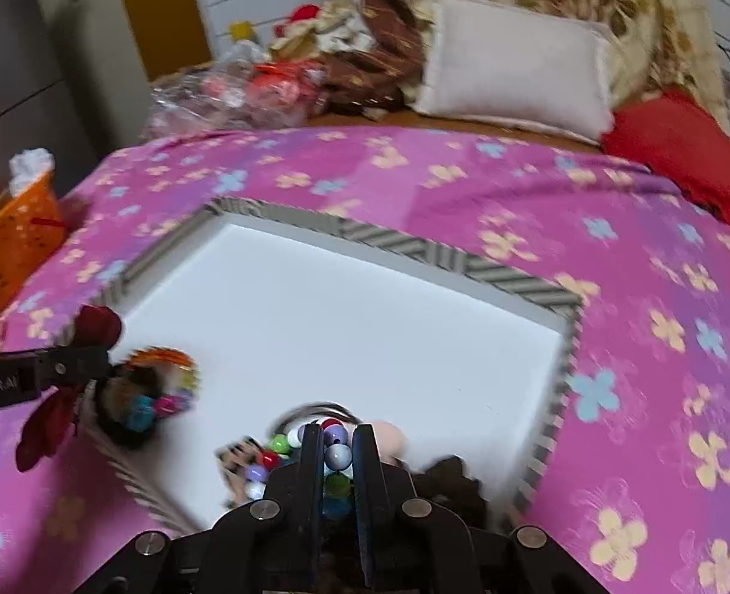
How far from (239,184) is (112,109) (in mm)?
1350

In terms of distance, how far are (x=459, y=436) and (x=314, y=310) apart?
133 mm

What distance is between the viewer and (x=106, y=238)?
1.353ft

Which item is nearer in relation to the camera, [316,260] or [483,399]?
[483,399]

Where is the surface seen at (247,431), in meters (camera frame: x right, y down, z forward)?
(-0.068, 0.077, 0.196)

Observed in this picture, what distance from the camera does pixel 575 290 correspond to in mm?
259

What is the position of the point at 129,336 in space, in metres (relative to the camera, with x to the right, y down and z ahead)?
(-0.196, 0.028, 0.264)

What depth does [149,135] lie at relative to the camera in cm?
78.4

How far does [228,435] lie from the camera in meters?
0.195

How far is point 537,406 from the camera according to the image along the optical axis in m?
0.191

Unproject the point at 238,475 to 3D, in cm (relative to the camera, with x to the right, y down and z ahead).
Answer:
(-5.8, 8.2, 15.1)

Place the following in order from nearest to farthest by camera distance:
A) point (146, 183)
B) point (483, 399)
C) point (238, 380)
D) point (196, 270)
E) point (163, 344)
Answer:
point (483, 399)
point (238, 380)
point (163, 344)
point (196, 270)
point (146, 183)

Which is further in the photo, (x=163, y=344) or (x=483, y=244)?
(x=483, y=244)

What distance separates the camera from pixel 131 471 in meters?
0.170

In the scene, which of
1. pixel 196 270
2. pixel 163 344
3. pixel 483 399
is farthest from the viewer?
pixel 196 270

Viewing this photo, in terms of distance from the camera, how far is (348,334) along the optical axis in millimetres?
243

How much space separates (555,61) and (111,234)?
85.7 cm

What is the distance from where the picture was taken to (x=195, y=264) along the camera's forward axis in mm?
322

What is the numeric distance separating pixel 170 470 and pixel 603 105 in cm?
87.7

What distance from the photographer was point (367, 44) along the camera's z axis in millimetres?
690

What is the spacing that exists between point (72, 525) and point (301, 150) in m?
0.524

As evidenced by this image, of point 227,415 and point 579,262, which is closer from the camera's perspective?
point 227,415

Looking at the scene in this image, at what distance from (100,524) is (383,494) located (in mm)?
199
